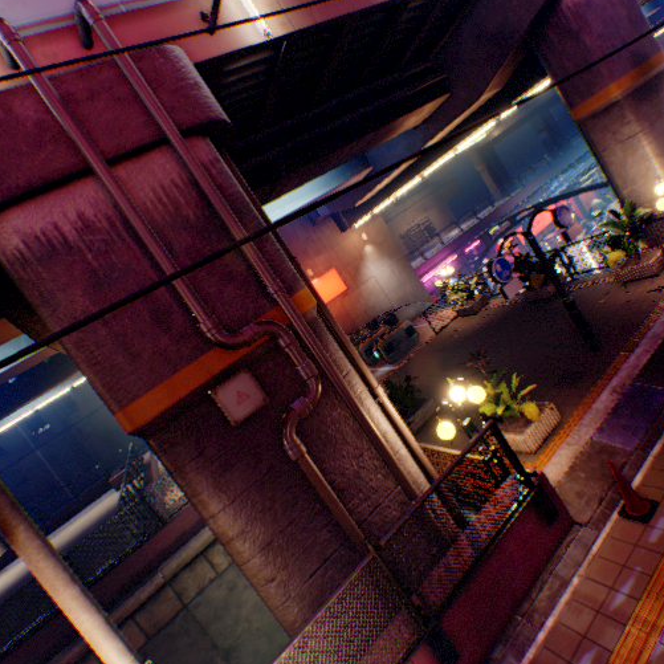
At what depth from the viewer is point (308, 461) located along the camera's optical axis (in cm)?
607

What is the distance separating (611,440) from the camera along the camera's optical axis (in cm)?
717

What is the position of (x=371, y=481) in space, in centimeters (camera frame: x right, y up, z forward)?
(63, -234, 680)

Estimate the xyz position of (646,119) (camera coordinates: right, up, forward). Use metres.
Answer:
(8.67, 5.87, 11.32)

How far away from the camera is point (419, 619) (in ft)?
16.3

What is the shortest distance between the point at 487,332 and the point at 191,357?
11.7 metres

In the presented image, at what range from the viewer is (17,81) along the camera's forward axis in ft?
19.8

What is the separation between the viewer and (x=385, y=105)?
12592 millimetres

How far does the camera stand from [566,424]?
8.13 m

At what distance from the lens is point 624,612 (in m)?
5.01

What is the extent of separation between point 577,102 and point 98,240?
13.1m

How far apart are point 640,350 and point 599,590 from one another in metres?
5.27

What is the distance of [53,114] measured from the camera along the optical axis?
17.8 feet

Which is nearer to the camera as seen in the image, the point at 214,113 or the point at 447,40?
the point at 214,113

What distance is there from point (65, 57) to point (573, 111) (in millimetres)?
12765

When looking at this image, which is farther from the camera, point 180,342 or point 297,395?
point 297,395

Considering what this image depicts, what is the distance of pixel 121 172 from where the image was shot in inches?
227

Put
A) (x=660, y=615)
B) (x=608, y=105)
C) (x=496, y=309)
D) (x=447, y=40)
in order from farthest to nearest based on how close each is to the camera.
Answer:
1. (x=496, y=309)
2. (x=447, y=40)
3. (x=608, y=105)
4. (x=660, y=615)

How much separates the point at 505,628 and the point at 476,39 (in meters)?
14.5

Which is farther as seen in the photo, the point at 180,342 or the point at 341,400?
the point at 341,400

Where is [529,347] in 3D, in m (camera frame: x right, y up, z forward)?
(5.56, -0.42, 11.89)

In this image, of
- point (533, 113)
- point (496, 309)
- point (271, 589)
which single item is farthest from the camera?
point (533, 113)

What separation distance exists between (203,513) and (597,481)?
19.4ft
